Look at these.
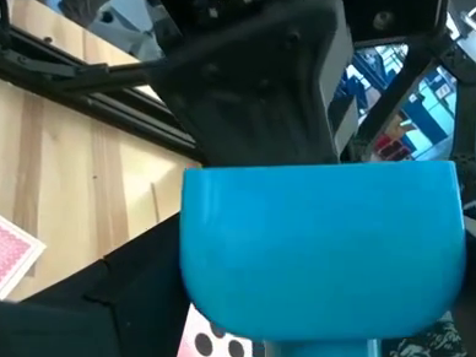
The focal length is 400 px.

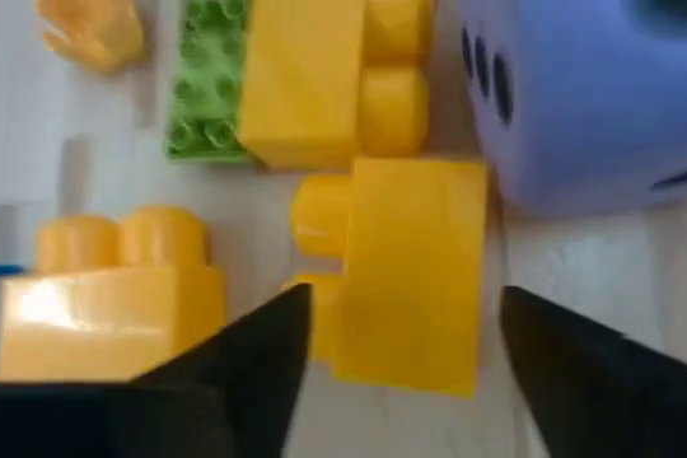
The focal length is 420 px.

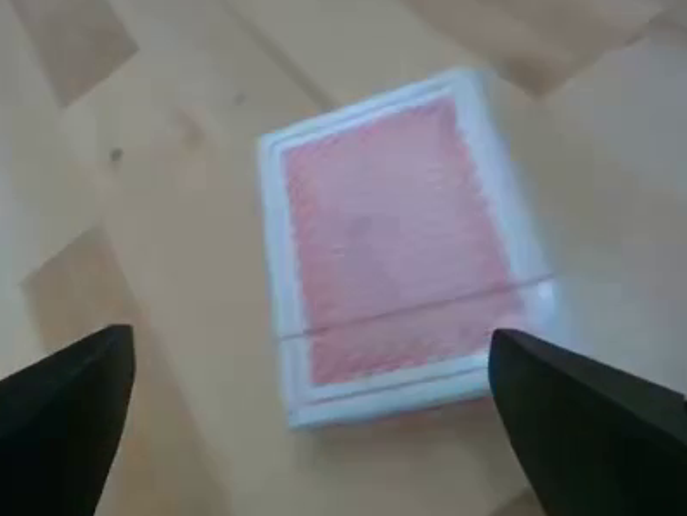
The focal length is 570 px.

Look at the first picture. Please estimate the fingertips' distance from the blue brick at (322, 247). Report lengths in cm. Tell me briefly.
2.6 centimetres from the fingertips.
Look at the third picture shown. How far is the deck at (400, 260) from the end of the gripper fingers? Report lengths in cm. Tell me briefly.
6.1 centimetres.
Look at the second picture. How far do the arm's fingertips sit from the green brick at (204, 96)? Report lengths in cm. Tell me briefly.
My estimate: 10.2 centimetres.
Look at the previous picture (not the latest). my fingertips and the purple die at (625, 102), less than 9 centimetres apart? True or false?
true
